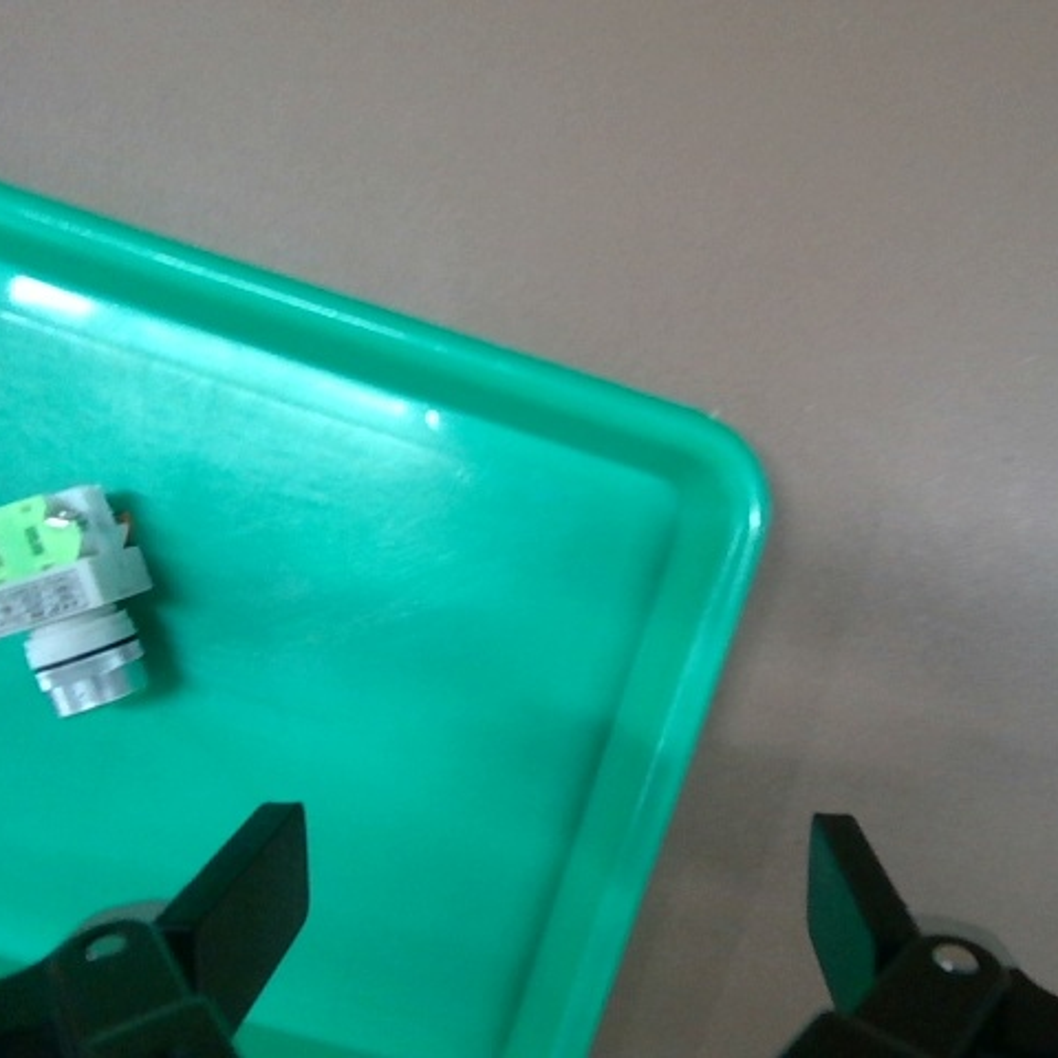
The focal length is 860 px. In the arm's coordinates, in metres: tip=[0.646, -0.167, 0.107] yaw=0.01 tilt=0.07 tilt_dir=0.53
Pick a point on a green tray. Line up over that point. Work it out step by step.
Green tray: at (629, 728)
Spot straight below the gripper: (562, 714)
Offset right in the picture ≈ 0.021 m
Offset up in the picture ≈ -0.003 m
Picture right, in the arm's axes = (cos(yaw), sin(yaw)) = (cos(0.01), sin(0.01)) = (1.000, 0.010)
Picture up, in the arm's axes = (-sin(yaw), cos(yaw)) = (-0.010, 1.000)
Move = offset right · picture right + offset up · picture up = 0.021 · (1.000, 0.010) + (-0.003) · (-0.010, 1.000) = (0.021, -0.003) m
New position = tip + move = (0.646, -0.167) + (0.021, -0.003) = (0.667, -0.170) m
Distance to move = √(0.021² + (-0.003)²) = 0.021 m
Already lined up (within 0.02 m)? 0.021 ≥ 0.02, so no
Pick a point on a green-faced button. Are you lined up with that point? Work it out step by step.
Green-faced button: at (51, 600)
Spot straight below the gripper: (562, 714)
Offset right in the picture ≈ -0.139 m
Offset up in the picture ≈ 0.043 m
Picture right, in the arm's axes = (cos(yaw), sin(yaw)) = (cos(0.01), sin(0.01)) = (1.000, 0.010)
Picture up, in the arm's axes = (-sin(yaw), cos(yaw)) = (-0.010, 1.000)
Move = offset right · picture right + offset up · picture up = -0.139 · (1.000, 0.010) + 0.043 · (-0.010, 1.000) = (-0.139, 0.042) m
New position = tip + move = (0.646, -0.167) + (-0.139, 0.042) = (0.507, -0.125) m
Distance to move = √((-0.139)² + 0.042²) = 0.145 m
Lined up (within 0.02 m)? 0.145 ≥ 0.02, so no
